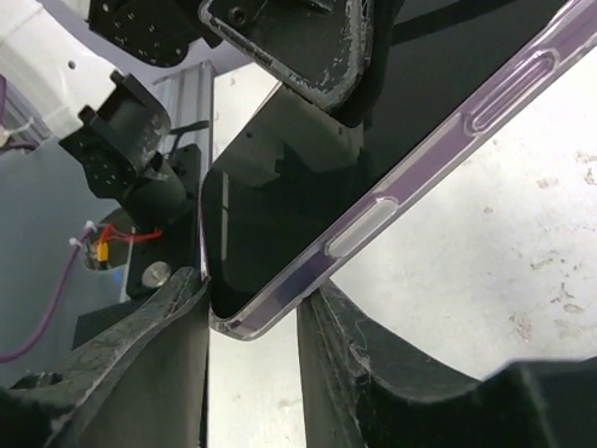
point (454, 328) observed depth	363 millimeters
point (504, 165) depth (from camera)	441 millimeters
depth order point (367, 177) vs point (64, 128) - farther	point (64, 128)
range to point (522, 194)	416 millimeters
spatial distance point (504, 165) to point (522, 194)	36 millimeters
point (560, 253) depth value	373 millimeters
